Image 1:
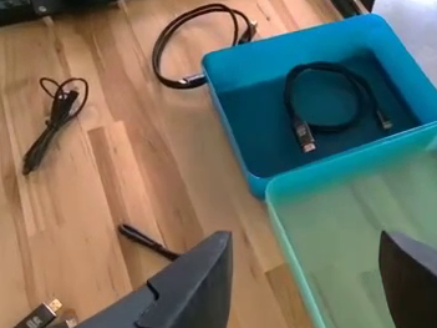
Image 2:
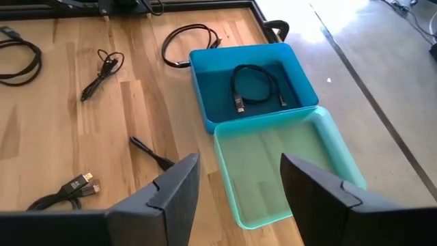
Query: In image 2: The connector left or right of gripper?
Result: left
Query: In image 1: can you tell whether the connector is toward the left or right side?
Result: right
